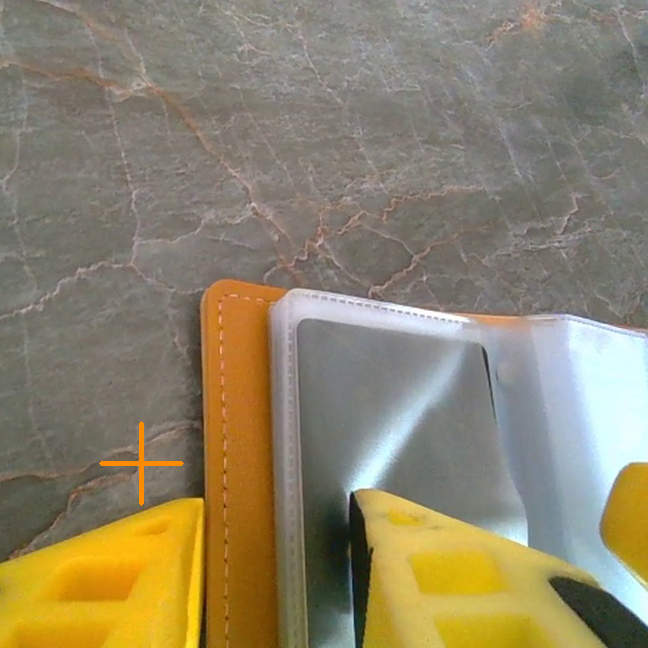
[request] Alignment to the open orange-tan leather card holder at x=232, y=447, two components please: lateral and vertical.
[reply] 9mm left / 9mm up
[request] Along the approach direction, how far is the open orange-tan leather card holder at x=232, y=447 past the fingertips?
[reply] About 9mm
